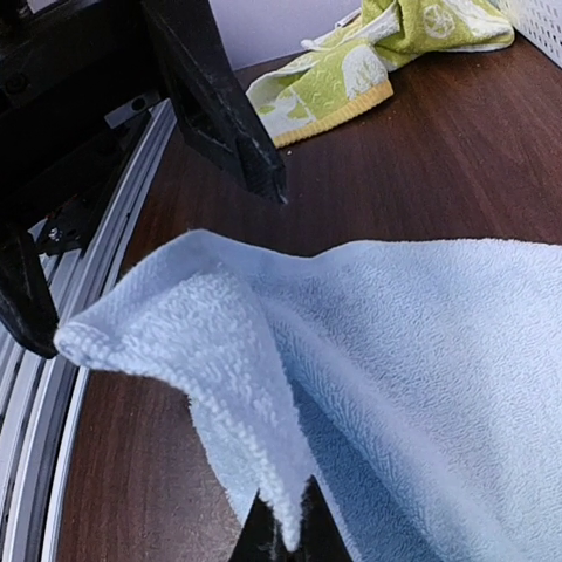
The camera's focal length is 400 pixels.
- gap fingertips the towel near 459,385 (millimeters): 89
